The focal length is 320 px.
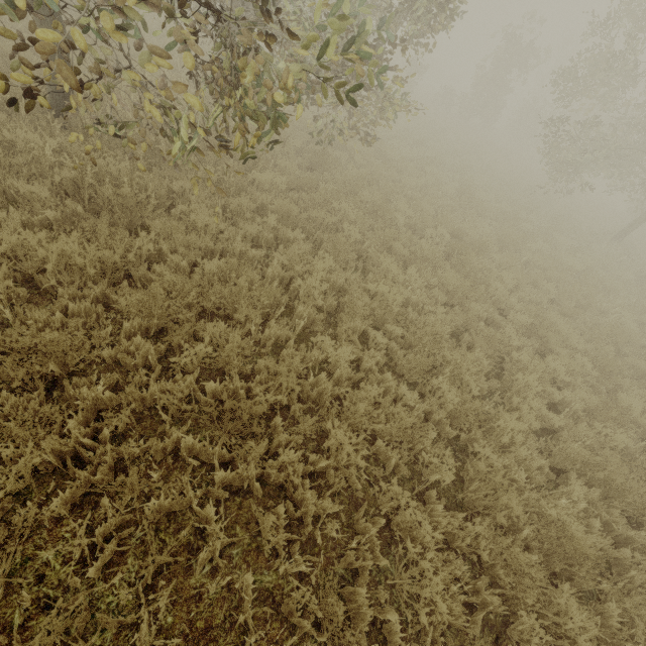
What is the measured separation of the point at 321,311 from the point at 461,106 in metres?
28.1

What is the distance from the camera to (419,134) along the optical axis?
17438 millimetres

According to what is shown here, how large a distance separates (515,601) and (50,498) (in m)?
4.63

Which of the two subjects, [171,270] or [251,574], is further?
[171,270]

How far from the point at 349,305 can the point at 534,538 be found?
3.88 m

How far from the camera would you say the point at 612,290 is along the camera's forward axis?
11.0m

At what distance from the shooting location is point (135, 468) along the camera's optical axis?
2.64m

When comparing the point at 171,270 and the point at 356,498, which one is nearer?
the point at 356,498

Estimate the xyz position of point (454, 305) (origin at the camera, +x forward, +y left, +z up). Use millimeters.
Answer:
(7363, -3003, 403)

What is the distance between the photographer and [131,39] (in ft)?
37.0

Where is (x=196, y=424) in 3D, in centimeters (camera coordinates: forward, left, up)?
(364, 143, -114)

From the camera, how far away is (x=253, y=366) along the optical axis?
4.42 m

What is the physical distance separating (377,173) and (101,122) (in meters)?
8.23

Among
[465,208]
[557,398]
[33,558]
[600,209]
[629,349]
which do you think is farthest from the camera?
[600,209]

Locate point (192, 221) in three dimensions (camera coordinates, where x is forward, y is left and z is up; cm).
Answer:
(539, 218, 169)

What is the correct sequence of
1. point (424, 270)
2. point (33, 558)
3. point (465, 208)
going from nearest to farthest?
1. point (33, 558)
2. point (424, 270)
3. point (465, 208)

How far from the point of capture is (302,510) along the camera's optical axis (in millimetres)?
3209

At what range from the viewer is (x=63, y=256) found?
427 cm

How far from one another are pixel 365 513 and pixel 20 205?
21.1 feet

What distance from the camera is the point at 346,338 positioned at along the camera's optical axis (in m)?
5.06

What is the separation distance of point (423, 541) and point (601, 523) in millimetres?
3135

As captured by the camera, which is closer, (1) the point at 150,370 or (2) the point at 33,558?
(2) the point at 33,558

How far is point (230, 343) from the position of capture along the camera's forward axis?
150 inches
